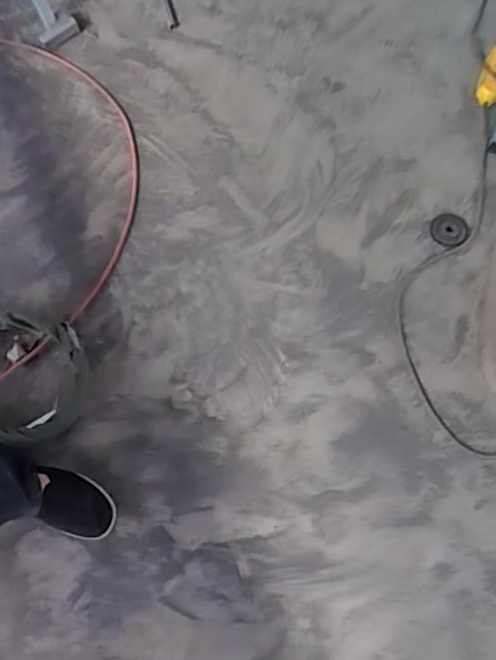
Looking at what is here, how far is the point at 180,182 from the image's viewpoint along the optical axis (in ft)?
4.259

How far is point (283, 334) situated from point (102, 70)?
0.790 m

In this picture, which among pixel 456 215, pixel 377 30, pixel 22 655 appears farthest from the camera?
pixel 377 30

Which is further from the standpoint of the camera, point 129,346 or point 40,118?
point 40,118

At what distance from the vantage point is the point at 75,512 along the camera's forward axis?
1.055 meters

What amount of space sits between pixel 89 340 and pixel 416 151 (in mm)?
850

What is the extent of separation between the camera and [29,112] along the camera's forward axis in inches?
54.32

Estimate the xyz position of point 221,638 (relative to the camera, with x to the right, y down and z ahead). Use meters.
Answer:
(-0.049, 0.573, 0.995)

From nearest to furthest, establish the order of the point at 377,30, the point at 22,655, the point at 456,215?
1. the point at 22,655
2. the point at 456,215
3. the point at 377,30

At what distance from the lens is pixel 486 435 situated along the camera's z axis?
1.095 metres

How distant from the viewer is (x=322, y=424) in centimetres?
111.2

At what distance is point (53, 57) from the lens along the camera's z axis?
136.9cm

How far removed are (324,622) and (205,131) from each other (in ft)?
3.555

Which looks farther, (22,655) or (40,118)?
(40,118)

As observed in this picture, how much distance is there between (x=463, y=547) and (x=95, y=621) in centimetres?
71.0

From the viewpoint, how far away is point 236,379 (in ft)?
3.747

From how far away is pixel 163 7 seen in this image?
4.488 ft

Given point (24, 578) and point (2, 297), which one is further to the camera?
point (2, 297)

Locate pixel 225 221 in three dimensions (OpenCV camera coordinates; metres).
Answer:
(-0.051, -0.246, 1.258)

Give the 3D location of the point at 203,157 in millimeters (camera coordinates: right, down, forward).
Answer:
(-105, -404, 1303)

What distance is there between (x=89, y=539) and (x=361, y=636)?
545mm

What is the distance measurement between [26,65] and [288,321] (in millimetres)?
921

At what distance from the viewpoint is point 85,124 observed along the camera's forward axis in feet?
4.423
